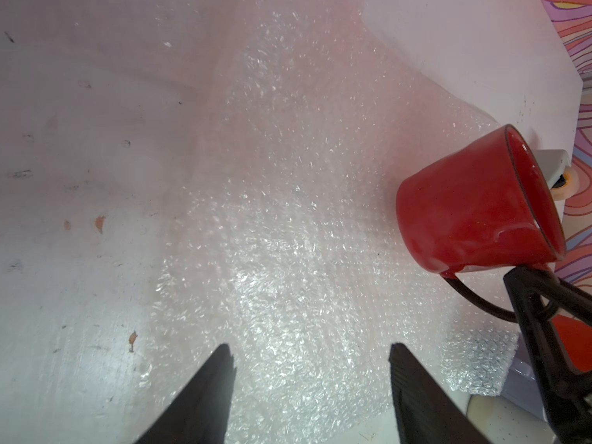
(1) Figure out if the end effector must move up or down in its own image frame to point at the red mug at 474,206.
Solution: Move up in the image.
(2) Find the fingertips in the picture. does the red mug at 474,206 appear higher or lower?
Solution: The red mug at 474,206 is higher in the picture.
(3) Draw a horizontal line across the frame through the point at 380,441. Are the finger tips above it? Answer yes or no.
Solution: Yes.
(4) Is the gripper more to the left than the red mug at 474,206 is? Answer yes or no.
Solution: Yes.
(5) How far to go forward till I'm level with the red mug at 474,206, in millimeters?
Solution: It's 91 millimetres.
